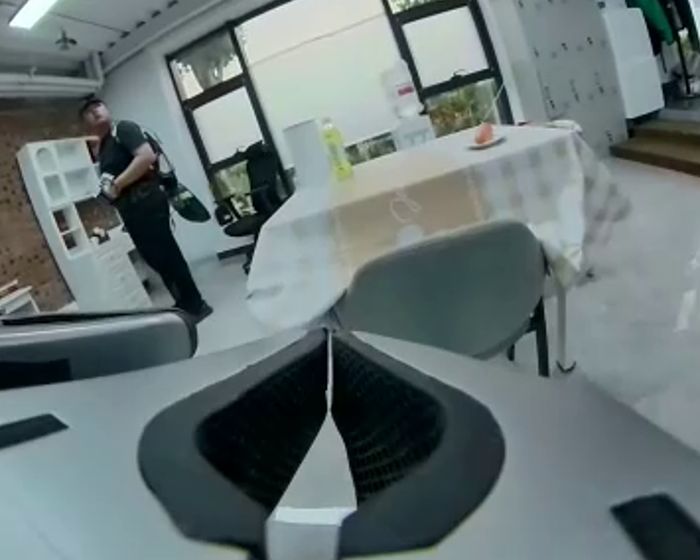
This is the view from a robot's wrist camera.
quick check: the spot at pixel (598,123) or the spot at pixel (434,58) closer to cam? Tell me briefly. Looks like the spot at pixel (598,123).
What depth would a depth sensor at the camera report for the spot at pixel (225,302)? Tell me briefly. Depth: 233 cm.
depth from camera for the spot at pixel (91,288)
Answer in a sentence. The depth is 227 cm.
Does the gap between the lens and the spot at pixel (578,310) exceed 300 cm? no
